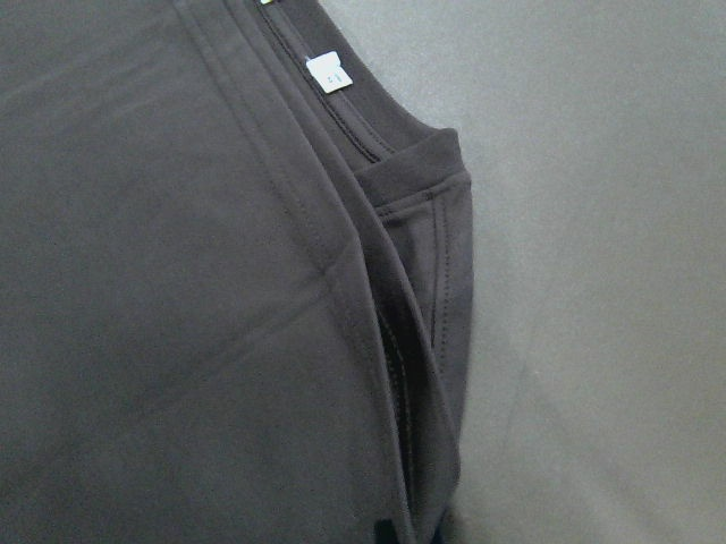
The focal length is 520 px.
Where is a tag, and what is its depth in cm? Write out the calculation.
Location: (329, 74)
Edges: (314, 79), (341, 64)
Apparent span = √((341 − 314)² + (79 − 64)²) = 31 px
Physical span ≈ 1.3 cm
Depth = focal length × physical span / apparent span = 520 × 1.3 / 31 = 21.8 cm
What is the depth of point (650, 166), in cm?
19.1
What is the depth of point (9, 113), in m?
0.228
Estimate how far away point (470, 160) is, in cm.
20.0
